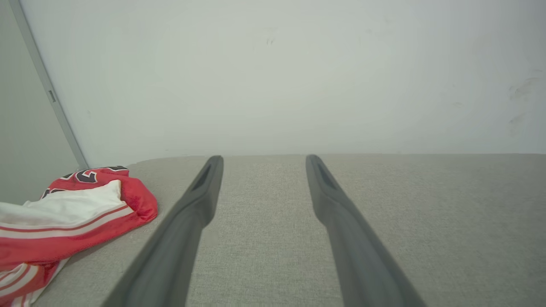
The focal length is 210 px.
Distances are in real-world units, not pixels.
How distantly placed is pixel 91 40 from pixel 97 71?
89 mm

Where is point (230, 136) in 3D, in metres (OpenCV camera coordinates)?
(-0.136, -0.034, 0.694)

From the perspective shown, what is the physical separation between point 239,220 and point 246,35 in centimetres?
49.0

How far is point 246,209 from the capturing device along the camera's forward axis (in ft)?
1.035

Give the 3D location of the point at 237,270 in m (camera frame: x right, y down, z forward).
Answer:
(-0.038, 0.139, 0.228)

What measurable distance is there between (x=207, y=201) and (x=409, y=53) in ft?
2.225

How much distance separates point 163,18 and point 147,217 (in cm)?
53.8

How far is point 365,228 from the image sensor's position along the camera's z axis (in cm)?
6.4

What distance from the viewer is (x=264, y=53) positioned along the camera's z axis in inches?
22.77

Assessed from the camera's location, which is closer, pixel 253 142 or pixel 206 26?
pixel 206 26

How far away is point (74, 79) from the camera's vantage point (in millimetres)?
645

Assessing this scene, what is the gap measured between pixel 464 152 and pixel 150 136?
1.065 m

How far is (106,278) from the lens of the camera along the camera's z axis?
9.00 inches

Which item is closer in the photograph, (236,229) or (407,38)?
(236,229)

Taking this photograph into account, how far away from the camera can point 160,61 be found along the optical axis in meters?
0.607

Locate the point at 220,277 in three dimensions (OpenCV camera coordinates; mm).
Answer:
(-55, 144, 223)

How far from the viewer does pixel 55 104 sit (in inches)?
26.00

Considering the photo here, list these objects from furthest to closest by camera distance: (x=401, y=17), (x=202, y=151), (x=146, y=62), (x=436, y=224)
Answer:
(x=202, y=151) → (x=146, y=62) → (x=401, y=17) → (x=436, y=224)

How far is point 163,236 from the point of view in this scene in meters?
0.065

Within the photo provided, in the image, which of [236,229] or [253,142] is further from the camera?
[253,142]

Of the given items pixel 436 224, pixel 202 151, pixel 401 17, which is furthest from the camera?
pixel 202 151

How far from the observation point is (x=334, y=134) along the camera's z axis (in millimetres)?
665

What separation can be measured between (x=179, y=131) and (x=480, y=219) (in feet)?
2.470
